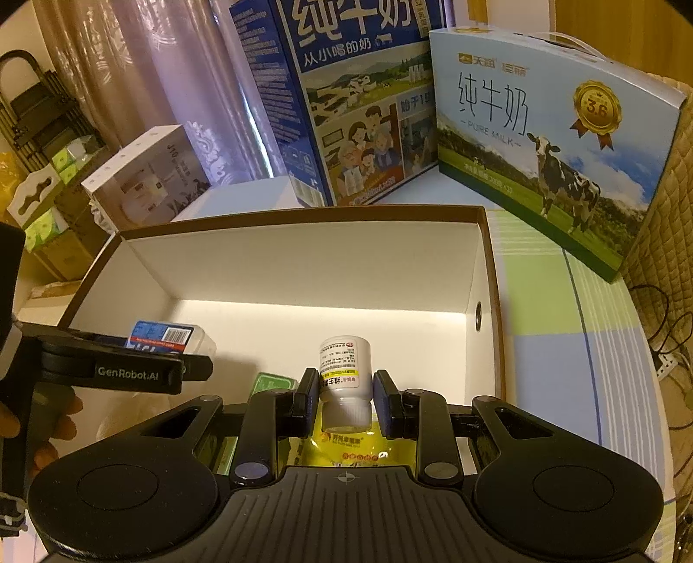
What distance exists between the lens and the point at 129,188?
1.285ft

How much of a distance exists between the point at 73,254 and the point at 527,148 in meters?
1.305

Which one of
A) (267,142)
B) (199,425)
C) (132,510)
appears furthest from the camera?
(267,142)

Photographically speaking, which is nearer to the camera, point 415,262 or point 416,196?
point 415,262

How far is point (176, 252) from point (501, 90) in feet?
1.174

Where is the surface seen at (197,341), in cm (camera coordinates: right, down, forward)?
(-11.3, 3.1, 22.6)

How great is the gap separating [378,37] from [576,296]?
326 mm

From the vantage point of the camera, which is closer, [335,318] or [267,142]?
[335,318]

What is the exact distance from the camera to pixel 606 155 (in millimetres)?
188

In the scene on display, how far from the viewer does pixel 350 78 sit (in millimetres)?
265

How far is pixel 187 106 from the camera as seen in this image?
1.124 meters

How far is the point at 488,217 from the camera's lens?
13.60 inches

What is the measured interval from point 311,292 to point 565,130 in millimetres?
282

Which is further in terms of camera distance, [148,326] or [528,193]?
[528,193]

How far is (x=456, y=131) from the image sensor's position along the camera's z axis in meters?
0.336

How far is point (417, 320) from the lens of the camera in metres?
0.281

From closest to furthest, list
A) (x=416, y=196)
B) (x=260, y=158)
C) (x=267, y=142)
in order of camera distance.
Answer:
(x=416, y=196) → (x=267, y=142) → (x=260, y=158)

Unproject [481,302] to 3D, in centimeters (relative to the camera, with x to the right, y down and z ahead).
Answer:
(8.4, 0.1, 18.9)

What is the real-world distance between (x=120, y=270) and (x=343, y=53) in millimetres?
313

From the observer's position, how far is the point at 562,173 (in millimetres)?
244

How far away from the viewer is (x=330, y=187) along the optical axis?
338 millimetres

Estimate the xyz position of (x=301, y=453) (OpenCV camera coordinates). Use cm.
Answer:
(-3.2, 11.0, 21.4)

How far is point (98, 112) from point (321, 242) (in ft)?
5.910
